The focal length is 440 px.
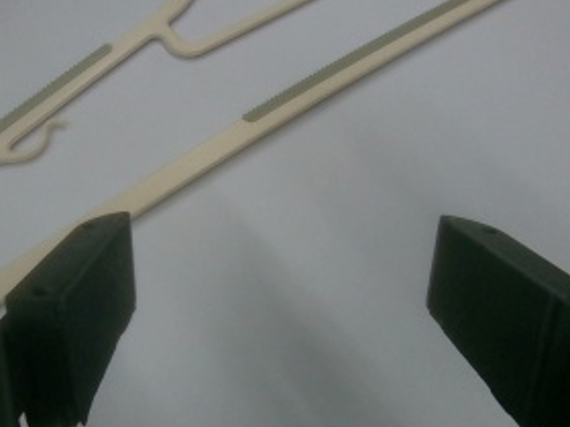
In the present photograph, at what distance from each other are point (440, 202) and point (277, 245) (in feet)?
0.226

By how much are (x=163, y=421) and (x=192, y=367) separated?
0.019m

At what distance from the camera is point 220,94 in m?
0.197

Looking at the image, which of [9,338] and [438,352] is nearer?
[9,338]

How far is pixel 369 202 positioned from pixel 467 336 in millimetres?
94

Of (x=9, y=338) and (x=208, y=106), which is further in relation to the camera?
(x=208, y=106)

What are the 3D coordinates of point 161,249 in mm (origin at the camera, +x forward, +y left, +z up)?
(163, 47, -13)

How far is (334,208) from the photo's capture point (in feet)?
0.584

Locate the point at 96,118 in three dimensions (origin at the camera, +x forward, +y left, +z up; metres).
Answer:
(0.185, 0.082, 0.041)

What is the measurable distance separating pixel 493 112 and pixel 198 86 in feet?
0.437

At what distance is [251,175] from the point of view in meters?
0.180

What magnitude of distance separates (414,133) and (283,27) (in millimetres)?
82

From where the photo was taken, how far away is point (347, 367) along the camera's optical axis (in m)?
0.153

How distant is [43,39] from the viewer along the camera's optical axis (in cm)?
20.1

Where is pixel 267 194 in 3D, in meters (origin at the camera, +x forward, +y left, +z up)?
(0.178, 0.007, 0.008)

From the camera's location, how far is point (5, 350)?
0.063m

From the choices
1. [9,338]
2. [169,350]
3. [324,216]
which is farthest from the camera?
[324,216]

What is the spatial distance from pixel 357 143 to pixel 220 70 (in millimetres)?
71

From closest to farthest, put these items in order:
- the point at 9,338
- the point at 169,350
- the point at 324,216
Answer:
the point at 9,338
the point at 169,350
the point at 324,216

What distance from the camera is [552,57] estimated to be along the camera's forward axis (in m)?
0.226

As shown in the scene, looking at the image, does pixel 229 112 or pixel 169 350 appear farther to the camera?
pixel 229 112

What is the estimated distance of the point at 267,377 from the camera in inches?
5.85

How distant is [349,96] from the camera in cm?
20.3
